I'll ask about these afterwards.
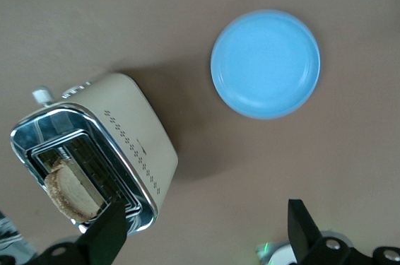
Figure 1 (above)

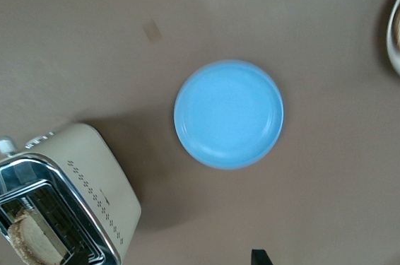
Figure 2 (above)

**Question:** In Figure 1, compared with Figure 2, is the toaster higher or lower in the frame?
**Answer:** higher

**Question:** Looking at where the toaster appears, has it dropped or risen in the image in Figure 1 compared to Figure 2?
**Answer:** risen

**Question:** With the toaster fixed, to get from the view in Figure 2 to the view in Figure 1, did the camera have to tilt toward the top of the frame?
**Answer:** no

